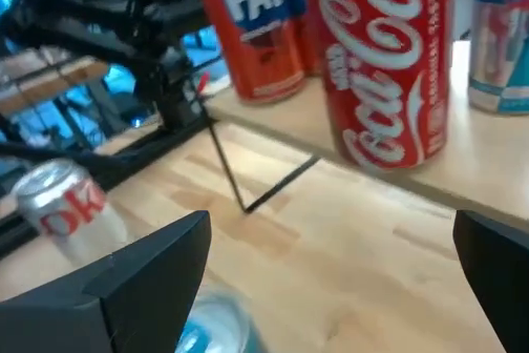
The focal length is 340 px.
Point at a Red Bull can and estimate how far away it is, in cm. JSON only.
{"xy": [526, 13], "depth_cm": 17.0}
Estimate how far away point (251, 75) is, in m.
0.275
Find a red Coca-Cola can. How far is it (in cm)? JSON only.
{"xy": [379, 21], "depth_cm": 13.8}
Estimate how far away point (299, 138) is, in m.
0.242
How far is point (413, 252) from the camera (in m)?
0.321
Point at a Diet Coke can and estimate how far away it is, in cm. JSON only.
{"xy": [64, 207], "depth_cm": 32.3}
